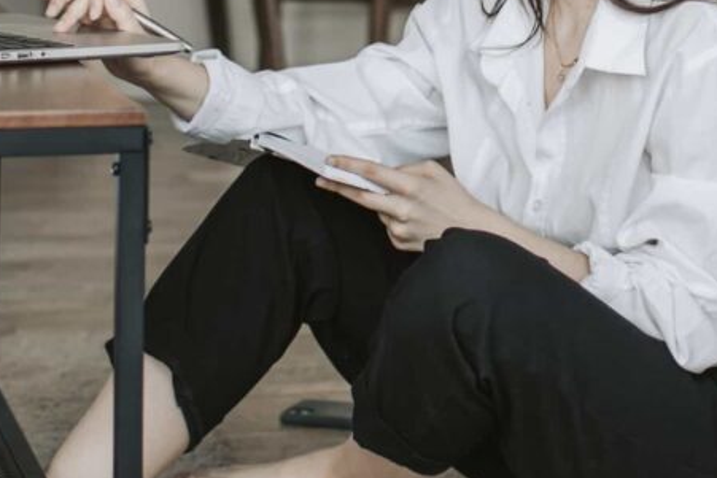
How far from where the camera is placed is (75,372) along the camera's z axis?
244 centimetres

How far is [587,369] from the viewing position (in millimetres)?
1611

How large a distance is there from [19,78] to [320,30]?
151 inches

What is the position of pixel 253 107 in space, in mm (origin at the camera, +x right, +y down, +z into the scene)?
(-97, -122, 1819)

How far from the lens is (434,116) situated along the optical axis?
1.94 meters

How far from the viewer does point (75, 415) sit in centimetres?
227

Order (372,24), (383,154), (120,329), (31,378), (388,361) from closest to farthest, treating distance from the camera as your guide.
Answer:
(120,329), (388,361), (383,154), (31,378), (372,24)

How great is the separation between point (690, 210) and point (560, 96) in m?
0.19

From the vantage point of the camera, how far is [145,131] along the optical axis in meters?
1.27

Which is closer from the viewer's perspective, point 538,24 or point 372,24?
point 538,24

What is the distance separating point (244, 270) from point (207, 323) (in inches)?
2.3

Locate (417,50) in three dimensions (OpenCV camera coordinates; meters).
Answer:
(0.06, -0.18, 1.92)

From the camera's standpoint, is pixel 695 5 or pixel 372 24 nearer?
pixel 695 5

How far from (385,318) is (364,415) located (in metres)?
0.10

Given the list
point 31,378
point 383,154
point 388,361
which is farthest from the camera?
point 31,378

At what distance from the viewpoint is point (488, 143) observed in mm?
1872

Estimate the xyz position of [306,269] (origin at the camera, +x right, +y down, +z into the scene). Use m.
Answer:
(-0.05, 0.03, 1.83)

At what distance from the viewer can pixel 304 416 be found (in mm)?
2282

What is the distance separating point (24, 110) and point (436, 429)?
0.54 meters

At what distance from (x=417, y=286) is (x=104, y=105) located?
1.32ft

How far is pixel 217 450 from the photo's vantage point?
2.19 m

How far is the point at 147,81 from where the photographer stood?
1.73m

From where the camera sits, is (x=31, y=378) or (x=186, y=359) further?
(x=31, y=378)
